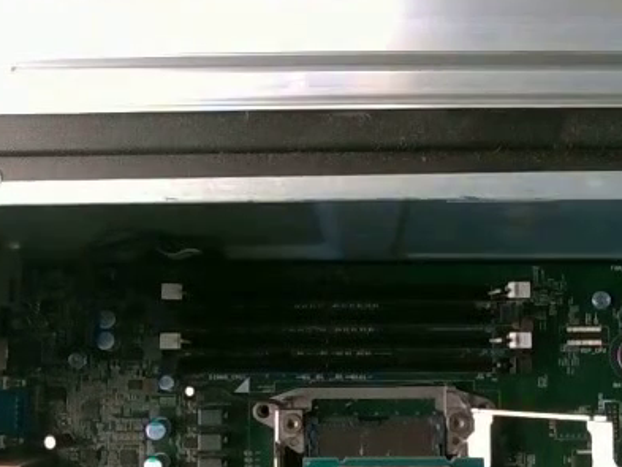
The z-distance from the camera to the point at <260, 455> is 0.259 m.
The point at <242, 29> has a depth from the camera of 0.320 m.
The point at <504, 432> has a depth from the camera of 0.253 m.
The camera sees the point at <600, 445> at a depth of 0.205 m.
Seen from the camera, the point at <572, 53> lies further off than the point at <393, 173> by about 0.178 m.
